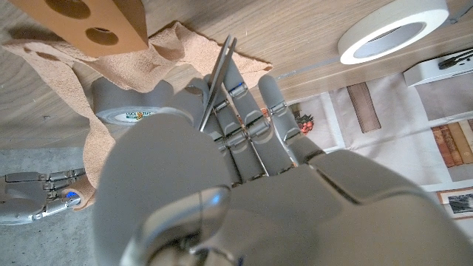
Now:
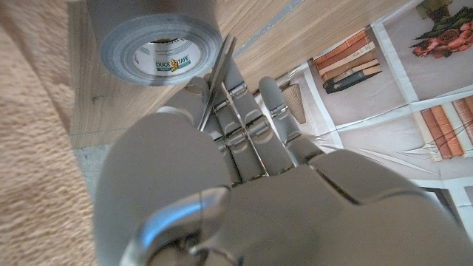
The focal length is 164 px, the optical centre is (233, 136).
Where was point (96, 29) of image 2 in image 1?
[99, 100]
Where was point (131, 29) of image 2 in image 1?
[126, 109]
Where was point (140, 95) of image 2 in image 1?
hidden
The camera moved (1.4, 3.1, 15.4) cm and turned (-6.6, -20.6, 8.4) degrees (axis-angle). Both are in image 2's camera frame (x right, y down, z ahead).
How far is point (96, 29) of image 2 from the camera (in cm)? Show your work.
In image 1: (99, 100)
Lens distortion: small, but non-square pixels can throw off triangulation
Depth by eye: about 15.1 cm
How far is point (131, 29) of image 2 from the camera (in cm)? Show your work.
In image 1: (126, 109)
Lens distortion: small, but non-square pixels can throw off triangulation
Depth by eye: about 14.0 cm
